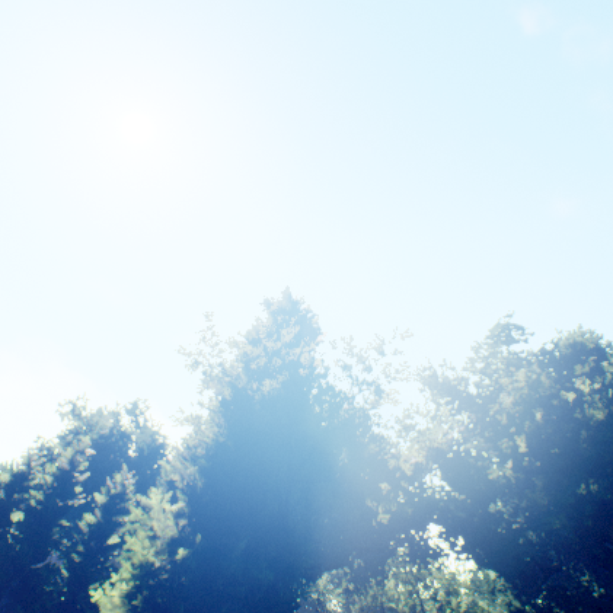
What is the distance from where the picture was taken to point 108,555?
38.0 meters

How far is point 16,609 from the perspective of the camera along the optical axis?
35.1m

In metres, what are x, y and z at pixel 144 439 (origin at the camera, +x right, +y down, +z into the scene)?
(-21.35, 17.45, 62.03)

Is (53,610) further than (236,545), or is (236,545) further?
(53,610)

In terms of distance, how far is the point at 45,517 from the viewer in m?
38.6

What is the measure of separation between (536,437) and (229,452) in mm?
25901

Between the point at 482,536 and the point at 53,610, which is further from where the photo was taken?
the point at 482,536

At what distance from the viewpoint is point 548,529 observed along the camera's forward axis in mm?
36336

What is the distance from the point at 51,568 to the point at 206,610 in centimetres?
2054

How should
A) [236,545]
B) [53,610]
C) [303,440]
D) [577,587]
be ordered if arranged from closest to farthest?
[236,545] → [303,440] → [53,610] → [577,587]

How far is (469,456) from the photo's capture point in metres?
43.5

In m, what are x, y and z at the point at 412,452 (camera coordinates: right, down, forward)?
(6.34, 8.73, 28.57)

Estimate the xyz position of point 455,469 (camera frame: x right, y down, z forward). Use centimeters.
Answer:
(1357, 1496, 4384)

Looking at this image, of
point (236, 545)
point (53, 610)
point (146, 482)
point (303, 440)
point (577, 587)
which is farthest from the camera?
point (146, 482)

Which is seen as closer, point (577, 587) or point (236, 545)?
point (236, 545)

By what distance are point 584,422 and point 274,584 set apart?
27980mm

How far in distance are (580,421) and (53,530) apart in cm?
4359

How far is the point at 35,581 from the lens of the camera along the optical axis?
1421 inches

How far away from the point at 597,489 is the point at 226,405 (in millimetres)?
26566

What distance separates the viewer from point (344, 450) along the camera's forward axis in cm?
5162

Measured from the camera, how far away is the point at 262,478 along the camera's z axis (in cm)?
2695

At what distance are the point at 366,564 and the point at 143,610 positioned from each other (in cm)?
3205

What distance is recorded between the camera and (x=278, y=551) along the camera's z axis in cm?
2524
